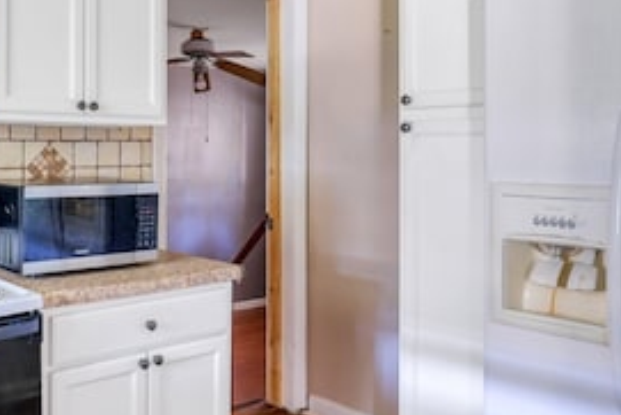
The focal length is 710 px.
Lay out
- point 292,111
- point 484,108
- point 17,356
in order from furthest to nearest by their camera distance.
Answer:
point 292,111 → point 484,108 → point 17,356

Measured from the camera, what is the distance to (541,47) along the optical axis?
199 centimetres

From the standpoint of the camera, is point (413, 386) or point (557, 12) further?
point (413, 386)

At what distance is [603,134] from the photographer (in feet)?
6.19

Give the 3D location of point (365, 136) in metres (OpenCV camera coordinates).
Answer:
(0.24, -0.34, 3.39)

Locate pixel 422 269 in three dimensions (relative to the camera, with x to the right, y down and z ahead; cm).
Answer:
(35, 20, 247)

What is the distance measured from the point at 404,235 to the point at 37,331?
1258 millimetres

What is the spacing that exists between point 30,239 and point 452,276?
1326mm

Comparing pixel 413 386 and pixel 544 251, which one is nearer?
pixel 544 251

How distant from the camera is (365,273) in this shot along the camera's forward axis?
3423mm

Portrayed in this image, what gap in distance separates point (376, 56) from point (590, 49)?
1.52 meters

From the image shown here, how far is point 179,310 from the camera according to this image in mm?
2230

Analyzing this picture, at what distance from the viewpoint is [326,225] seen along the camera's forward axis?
11.7 feet

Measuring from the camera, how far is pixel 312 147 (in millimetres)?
3612

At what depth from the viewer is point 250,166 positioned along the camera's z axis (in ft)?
19.5

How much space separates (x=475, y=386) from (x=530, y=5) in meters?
1.15

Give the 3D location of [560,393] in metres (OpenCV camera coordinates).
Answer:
(0.61, 0.46, 1.99)

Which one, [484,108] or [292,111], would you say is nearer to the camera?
[484,108]

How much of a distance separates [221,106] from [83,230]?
142 inches

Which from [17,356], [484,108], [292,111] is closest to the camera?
[17,356]

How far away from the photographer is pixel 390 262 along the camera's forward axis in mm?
3321

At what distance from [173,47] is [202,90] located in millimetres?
458

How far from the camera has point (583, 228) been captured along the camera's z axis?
193 centimetres
